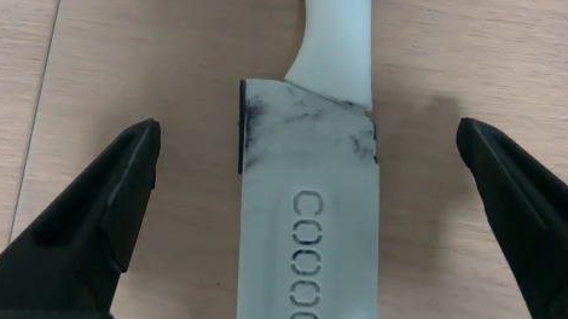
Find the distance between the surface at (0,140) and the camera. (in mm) 144 mm
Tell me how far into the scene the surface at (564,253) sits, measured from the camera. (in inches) 3.0 in
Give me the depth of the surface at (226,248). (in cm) 14.4 cm
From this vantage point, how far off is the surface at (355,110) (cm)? 11.9 cm
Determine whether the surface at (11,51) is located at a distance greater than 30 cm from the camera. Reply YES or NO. NO
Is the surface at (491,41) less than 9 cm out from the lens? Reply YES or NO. NO
